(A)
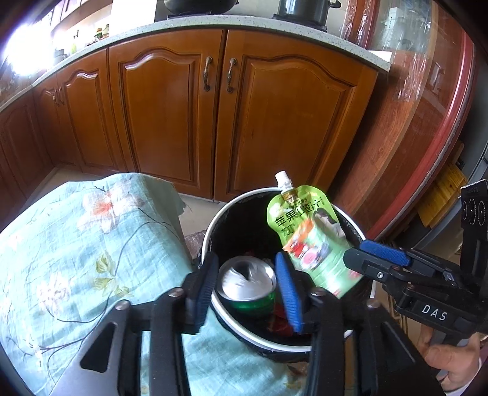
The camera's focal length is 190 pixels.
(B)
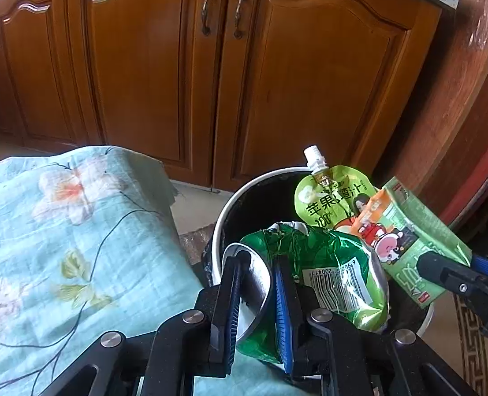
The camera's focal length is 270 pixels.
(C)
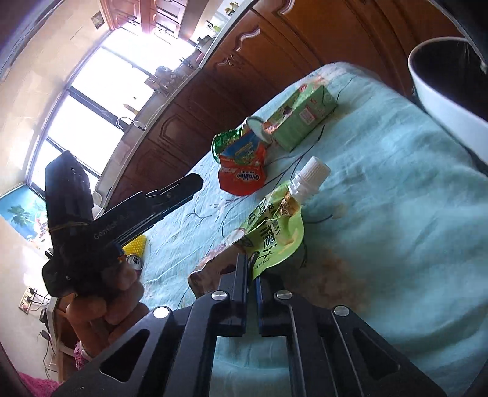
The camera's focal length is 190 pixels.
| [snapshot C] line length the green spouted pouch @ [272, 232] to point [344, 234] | 48 mm |
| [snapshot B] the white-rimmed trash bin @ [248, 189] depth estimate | 245 mm |
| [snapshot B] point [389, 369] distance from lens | 60 mm |
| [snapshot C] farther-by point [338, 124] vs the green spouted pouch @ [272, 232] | 33 mm |
